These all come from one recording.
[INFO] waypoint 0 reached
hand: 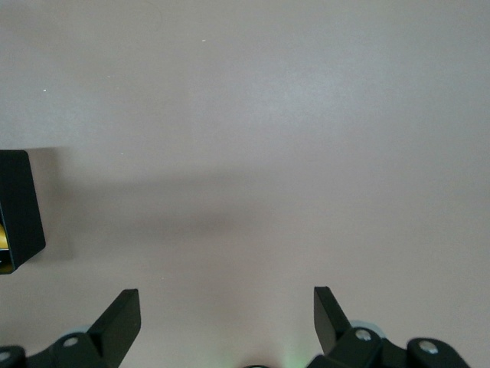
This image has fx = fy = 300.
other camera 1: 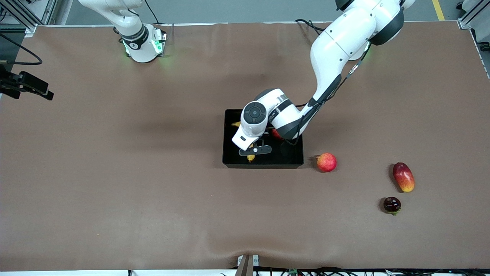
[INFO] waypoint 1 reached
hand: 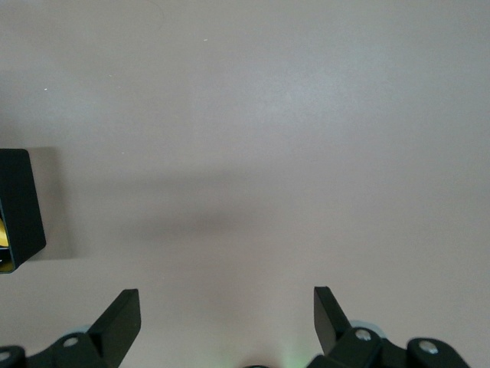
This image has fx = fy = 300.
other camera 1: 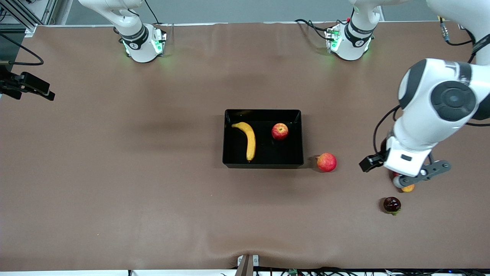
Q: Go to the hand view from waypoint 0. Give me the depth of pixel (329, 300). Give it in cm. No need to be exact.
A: I'd estimate 13 cm.
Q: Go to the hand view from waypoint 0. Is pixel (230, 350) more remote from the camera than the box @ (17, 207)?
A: yes
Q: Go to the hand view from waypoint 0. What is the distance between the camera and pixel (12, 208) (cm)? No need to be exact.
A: Estimated at 55 cm.
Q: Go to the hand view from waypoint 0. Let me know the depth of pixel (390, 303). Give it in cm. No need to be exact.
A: The camera is 66 cm from pixel (390, 303).
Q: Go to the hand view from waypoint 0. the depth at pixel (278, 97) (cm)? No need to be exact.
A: That's 59 cm.
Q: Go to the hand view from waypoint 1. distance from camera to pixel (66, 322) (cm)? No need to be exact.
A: Looks like 71 cm.
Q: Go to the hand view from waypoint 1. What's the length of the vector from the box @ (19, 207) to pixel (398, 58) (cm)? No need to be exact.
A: Around 79 cm.
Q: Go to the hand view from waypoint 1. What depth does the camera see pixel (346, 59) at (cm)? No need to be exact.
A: About 57 cm from the camera.
